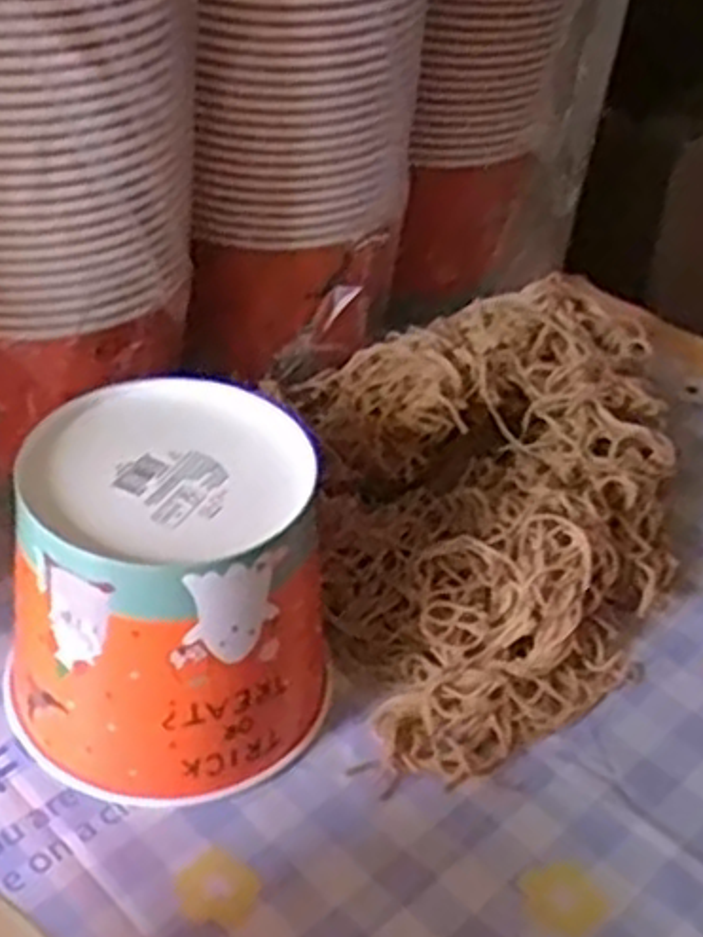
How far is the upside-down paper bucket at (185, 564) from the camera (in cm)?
54.1
